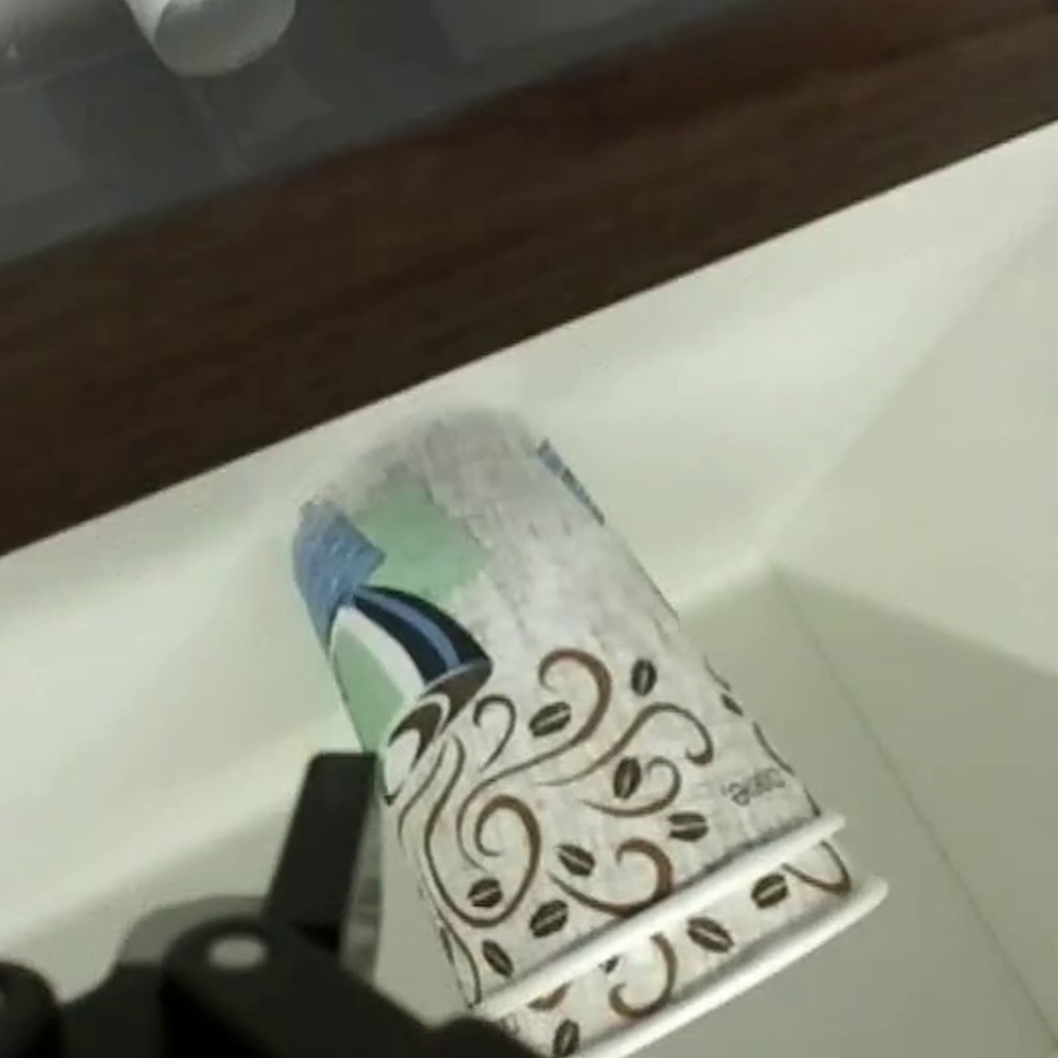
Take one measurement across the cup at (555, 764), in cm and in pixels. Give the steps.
Physical size ≈ 12.5 cm
Opposite edges: (359, 459), (712, 1007)
Apparent size = √((712 - 359)² + (1007 - 459)²) = 652 px
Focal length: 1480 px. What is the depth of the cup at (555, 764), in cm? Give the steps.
Depth = focal length × physical size / apparent size = 1480 × 12.5 / 652 = 28.4 cm
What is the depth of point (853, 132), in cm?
33.0
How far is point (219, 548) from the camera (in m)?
0.314
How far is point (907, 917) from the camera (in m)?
0.596
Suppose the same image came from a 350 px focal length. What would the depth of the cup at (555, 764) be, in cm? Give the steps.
Depth = focal length × physical size / apparent size = 350 × 12.5 / 652 = 6.7 cm
